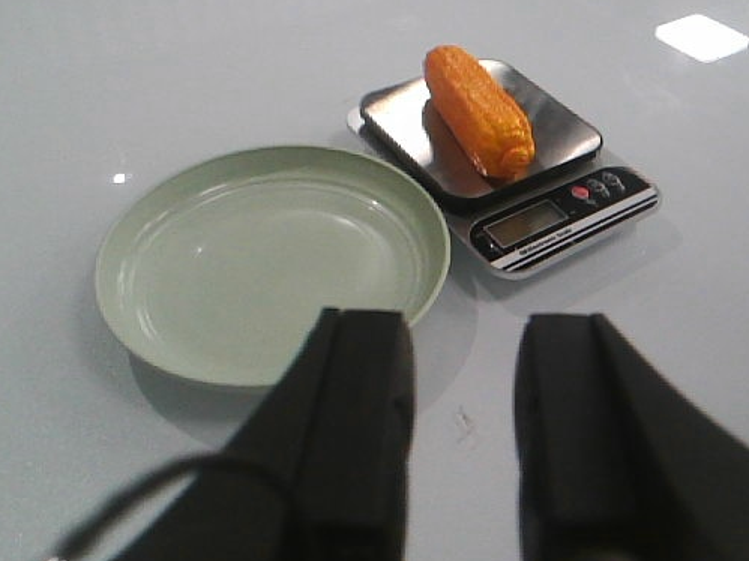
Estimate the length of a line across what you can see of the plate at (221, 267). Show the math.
True span ≈ 19.4 cm
Edges: (110, 326), (426, 194)
Span in the image = sqrt((426 - 110)^2 + (326 - 194)^2) = 342 px
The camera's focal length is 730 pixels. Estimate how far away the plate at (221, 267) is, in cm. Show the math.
Depth = focal length * true span / span in the image = 730 * 19.4 / 342 = 41.4 cm
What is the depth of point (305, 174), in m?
0.507
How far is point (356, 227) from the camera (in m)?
0.481
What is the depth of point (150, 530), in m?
0.069
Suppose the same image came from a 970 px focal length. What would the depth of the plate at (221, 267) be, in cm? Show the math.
Depth = focal length * true span / span in the image = 970 * 19.4 / 342 = 55.0 cm
